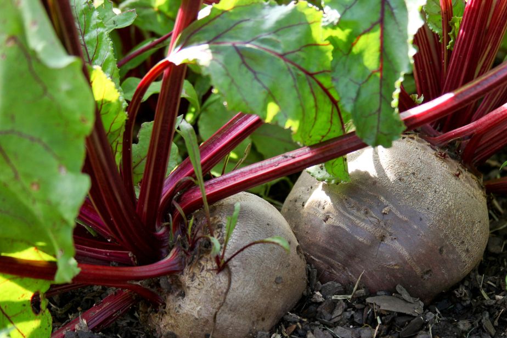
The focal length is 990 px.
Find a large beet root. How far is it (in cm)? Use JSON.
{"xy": [393, 220], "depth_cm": 48.0}
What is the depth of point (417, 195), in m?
0.481
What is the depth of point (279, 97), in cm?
41.3
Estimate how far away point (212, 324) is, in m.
0.454
